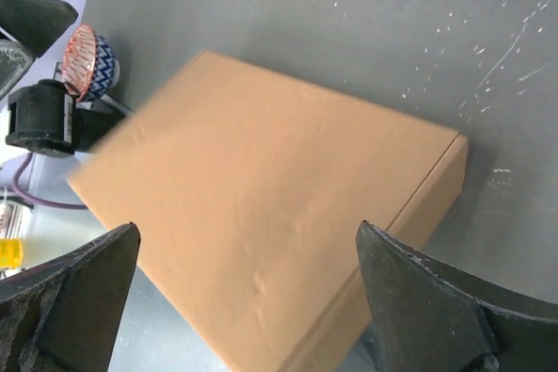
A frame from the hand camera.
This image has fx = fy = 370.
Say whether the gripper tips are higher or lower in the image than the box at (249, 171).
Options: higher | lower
lower
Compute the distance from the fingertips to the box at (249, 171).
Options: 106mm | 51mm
106mm
